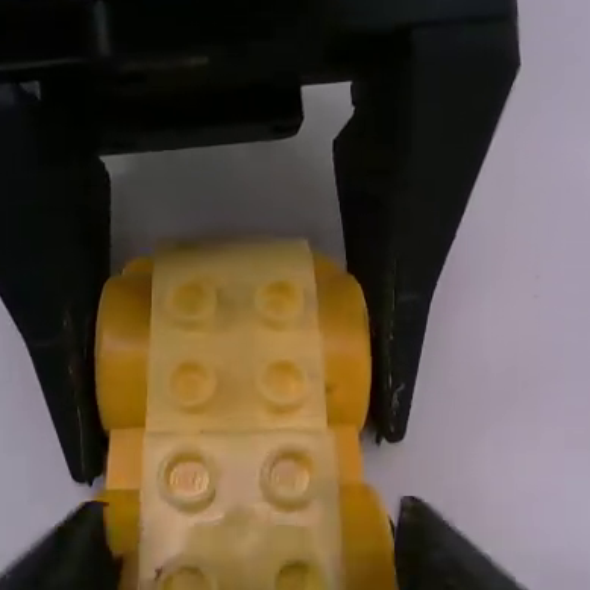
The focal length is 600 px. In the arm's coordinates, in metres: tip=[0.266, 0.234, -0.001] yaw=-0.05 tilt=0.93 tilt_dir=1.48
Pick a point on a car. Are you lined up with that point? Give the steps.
Car: at (237, 342)
Spot straight below the gripper: (254, 533)
Gap right in the image ≈ -0.003 m
Gap up in the image ≈ 0.033 m
Image right, in the arm's axes = (cos(yaw), sin(yaw)) = (cos(-0.05), sin(-0.05)) = (0.999, -0.050)
Image up, in the arm's axes = (-sin(yaw), cos(yaw)) = (0.050, 0.999)
Move = gap right · image right + gap up · image up = -0.003 · (0.999, -0.050) + 0.033 · (0.050, 0.999) = (-0.001, 0.033) m
Goal = tip + move = (0.266, 0.234) + (-0.001, 0.033) = (0.265, 0.267) m
Length of the move = √((-0.001)² + 0.033²) = 0.033 m
Lined up (within 0.02 m)? 0.033 ≥ 0.02, so no
